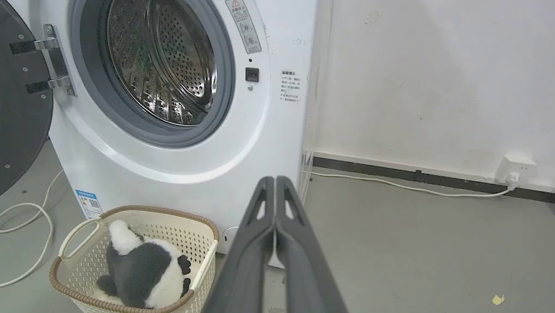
Input: Pixel 426,212 or pixel 132,54, which one's closer?
Output: Pixel 132,54.
Input: Measured from the camera, is pixel 420,158 farther than pixel 242,110?
Output: Yes.
Input: Distance, pixel 426,212 to pixel 242,110?
Output: Around 29.4 inches.
Input: Straight-line distance, pixel 523,26 to pixel 132,54?
Output: Around 41.0 inches.
